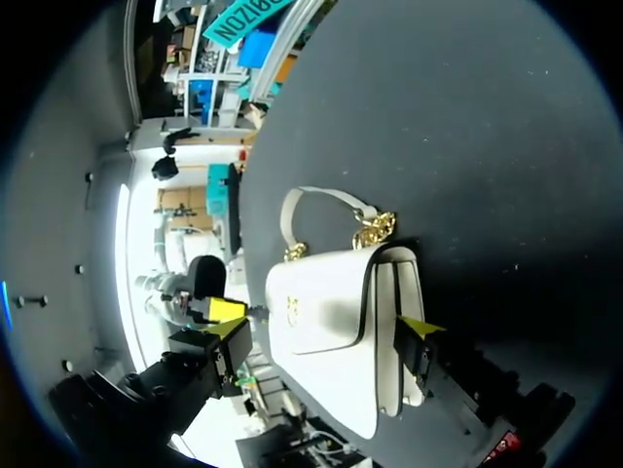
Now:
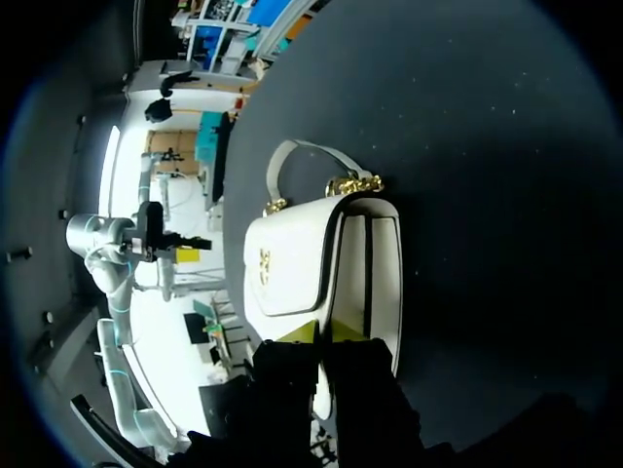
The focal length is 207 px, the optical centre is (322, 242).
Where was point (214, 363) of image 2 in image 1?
[250, 414]
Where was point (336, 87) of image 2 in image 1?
[358, 95]
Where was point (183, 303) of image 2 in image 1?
hidden
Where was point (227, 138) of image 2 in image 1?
[237, 190]
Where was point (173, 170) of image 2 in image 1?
[187, 225]
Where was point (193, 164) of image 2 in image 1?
[206, 219]
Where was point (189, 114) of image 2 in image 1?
[195, 170]
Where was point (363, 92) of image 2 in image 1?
[393, 90]
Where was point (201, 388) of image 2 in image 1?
[237, 441]
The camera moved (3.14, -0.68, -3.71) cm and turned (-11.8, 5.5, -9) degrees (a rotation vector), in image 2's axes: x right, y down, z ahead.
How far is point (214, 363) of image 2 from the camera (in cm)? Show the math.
Match in image 1: (250, 414)
Lens distortion: too large to triangulate
Depth by eye ≈ 291.5 cm
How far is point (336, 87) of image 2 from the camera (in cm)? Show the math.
Match in image 1: (358, 95)
Lens distortion: too large to triangulate
Depth by eye ≈ 17.5 cm
